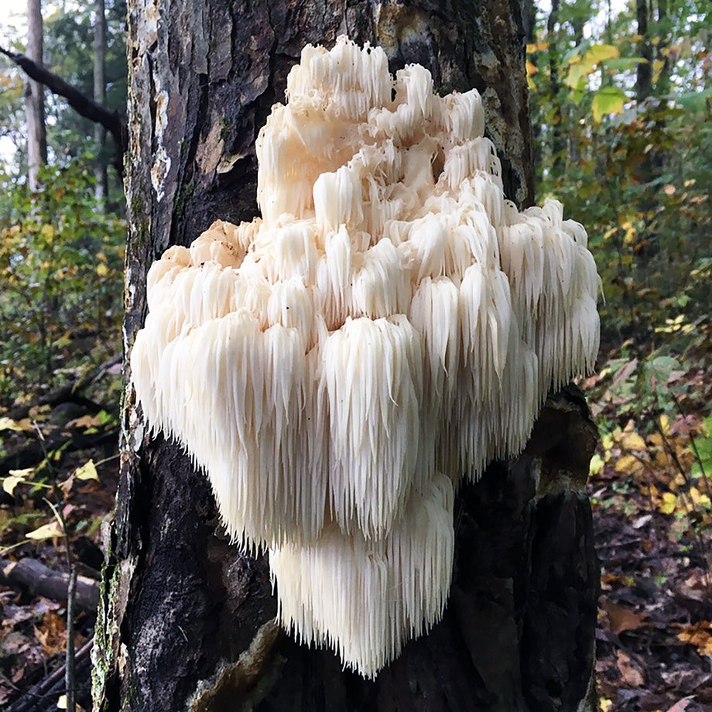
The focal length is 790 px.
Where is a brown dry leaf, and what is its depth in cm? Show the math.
Pixel: (622, 617)
Edges: (603, 608), (644, 624)
Span in pixels = √((644 − 603)² + (624 − 608)²) = 44 px
Real span ≈ 7.1 cm
Distance from the camera = focal length × real span / span in pixels = 790 × 7.1 / 44 = 127.5 cm
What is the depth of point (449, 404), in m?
0.663
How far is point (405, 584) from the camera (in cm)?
68.6
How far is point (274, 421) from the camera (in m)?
0.638
